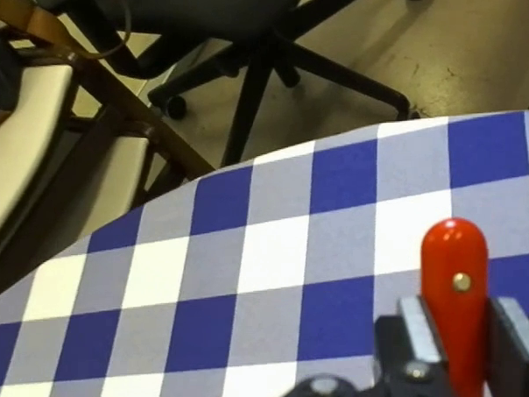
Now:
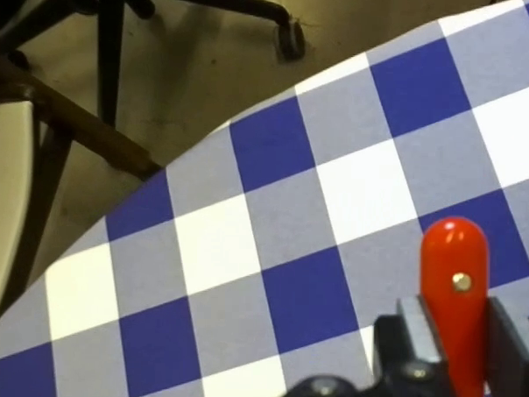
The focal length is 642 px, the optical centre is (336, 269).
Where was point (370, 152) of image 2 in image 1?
[294, 221]
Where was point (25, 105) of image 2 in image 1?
[142, 141]
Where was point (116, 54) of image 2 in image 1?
[251, 113]
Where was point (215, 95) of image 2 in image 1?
hidden
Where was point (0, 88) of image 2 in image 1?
[128, 123]
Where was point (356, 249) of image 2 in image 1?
[254, 298]
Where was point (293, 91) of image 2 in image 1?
[257, 160]
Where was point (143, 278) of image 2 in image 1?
[101, 286]
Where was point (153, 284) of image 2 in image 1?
[106, 293]
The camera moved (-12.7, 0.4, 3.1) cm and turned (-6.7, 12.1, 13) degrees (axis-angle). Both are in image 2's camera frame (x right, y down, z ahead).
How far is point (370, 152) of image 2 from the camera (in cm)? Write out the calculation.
In image 1: (294, 221)
Lens distortion: small
With the camera's turn undone = (294, 221) rotated by (6.7, -12.1, -13) degrees = (134, 169)
Disparity in x = 134 − 370 = -236 px
Pixels from centre = 134 − 336 = -202 px
Depth = (focal length × move right − pixels from centre × move ahead) ÷ disparity = (642 × (-12.7) − (-202) × 3.1) ÷ (-236) = (-8153.4 − (-626.2)) ÷ (-236) = -7527.2 ÷ (-236) = 31.9 cm
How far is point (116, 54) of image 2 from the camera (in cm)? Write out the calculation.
In image 1: (251, 113)
Lens distortion: small
With the camera's turn undone = (251, 113) rotated by (6.7, -12.1, -13) degrees = (56, 61)
Disparity in x = 56 − 116 = -60 px
Pixels from centre = 56 − 336 = -280 px
Depth = (focal length × move right − pixels from centre × move ahead) ÷ disparity = (642 × (-12.7) − (-280) × 3.1) ÷ (-60) = (-8153.4 − (-868)) ÷ (-60) = -7285.4 ÷ (-60) = 121.4 cm
